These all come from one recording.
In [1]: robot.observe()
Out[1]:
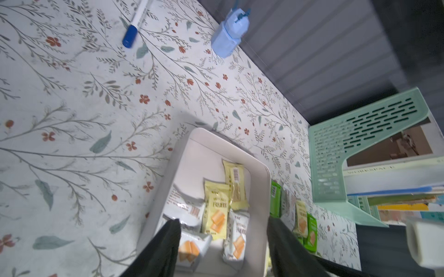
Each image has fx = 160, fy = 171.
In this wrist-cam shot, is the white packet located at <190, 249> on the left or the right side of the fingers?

Left.

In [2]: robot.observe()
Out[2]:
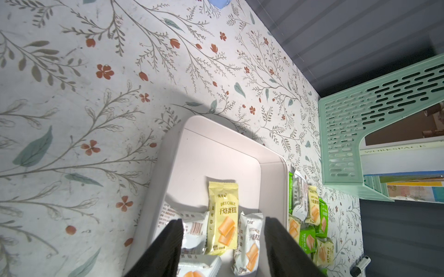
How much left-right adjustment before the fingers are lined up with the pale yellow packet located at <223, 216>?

Right 0.003 m.

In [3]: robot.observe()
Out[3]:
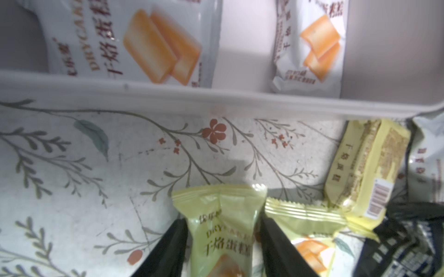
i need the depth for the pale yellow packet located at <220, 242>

Around 0.086 m.

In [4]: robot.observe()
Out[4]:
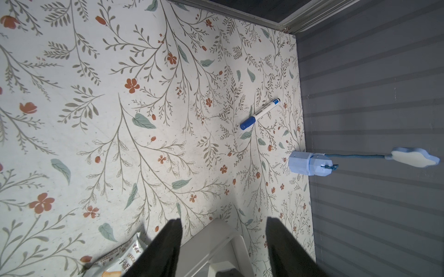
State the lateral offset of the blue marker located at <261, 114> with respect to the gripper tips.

Right 0.091 m.

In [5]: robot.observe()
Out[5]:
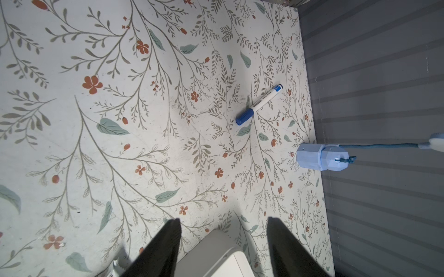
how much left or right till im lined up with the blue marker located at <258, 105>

Right 0.073 m.

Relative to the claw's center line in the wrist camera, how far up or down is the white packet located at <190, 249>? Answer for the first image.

Down 0.137 m.

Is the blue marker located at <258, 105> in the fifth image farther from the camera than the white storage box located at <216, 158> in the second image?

Yep.

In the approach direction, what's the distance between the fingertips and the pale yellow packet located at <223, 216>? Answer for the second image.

Around 0.079 m.

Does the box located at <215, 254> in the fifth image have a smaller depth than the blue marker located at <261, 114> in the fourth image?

Yep.

